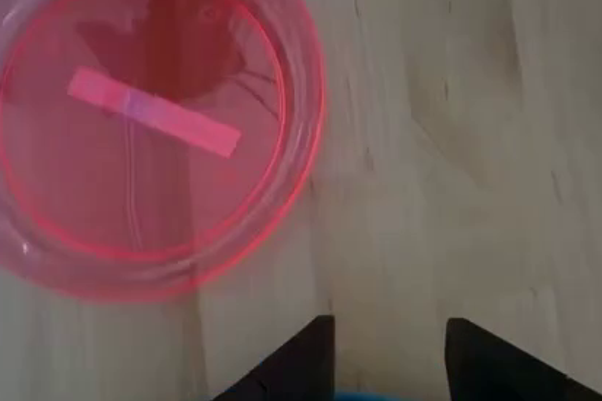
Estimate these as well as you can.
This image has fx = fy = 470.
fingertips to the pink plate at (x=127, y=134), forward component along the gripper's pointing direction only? Approx. 0.102 m
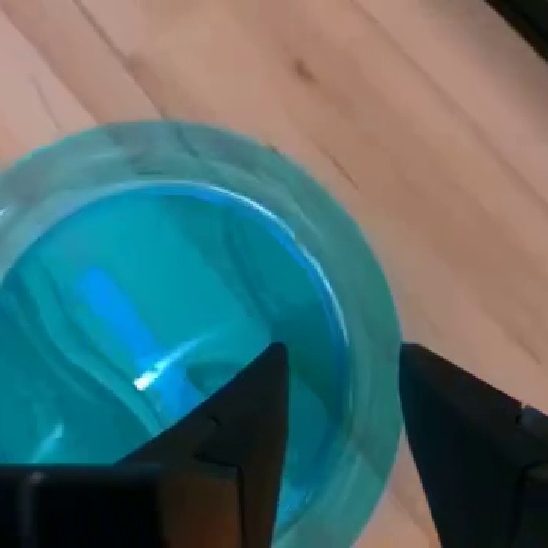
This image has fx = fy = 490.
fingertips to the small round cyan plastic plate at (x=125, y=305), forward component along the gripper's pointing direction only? Approx. 0.054 m
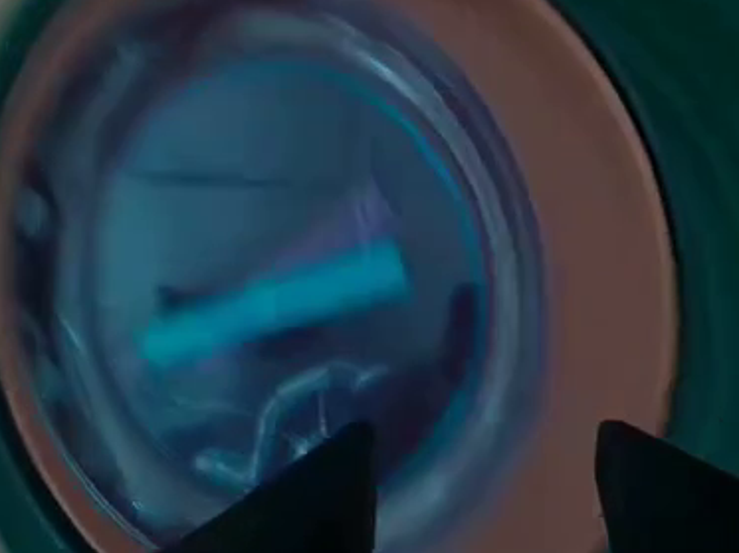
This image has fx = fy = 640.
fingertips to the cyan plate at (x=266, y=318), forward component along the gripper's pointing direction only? Approx. 0.075 m
